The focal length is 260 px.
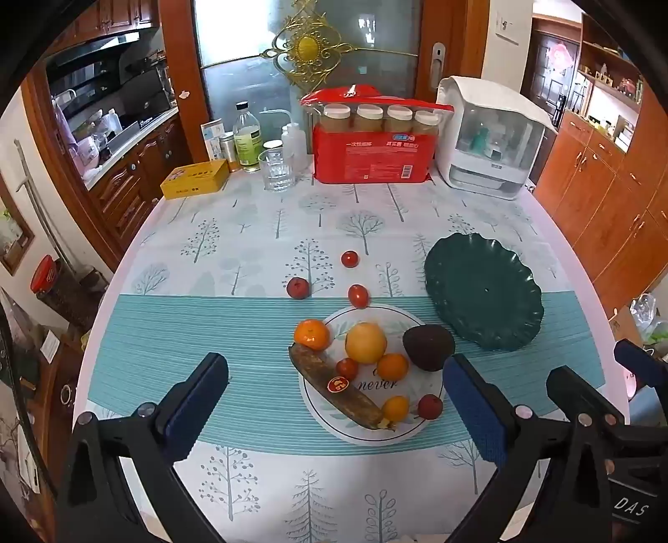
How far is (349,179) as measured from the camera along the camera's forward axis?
56.9 cm

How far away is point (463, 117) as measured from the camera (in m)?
0.427

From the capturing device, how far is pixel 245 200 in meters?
0.552

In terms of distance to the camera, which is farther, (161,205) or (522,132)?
(161,205)

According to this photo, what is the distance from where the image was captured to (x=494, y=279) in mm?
400

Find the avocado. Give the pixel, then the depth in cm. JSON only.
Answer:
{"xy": [428, 347], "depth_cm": 29.5}

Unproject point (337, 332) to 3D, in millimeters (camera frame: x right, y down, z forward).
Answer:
(8, 69, 358)

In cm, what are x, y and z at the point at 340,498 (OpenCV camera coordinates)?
(0.9, 25.2, 22.4)

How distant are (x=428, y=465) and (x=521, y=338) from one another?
234mm

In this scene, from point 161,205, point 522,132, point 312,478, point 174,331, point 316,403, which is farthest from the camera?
point 161,205

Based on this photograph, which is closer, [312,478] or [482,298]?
[312,478]

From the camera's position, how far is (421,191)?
0.572 meters

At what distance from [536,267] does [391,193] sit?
1.242 feet

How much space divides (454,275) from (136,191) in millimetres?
1736

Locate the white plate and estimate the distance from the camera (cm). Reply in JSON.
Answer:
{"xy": [401, 430], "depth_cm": 27.4}

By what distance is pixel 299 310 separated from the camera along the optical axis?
0.379 meters

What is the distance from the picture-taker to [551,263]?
438 mm

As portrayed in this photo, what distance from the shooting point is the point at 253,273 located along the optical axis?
422mm

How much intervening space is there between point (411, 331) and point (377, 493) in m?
0.215
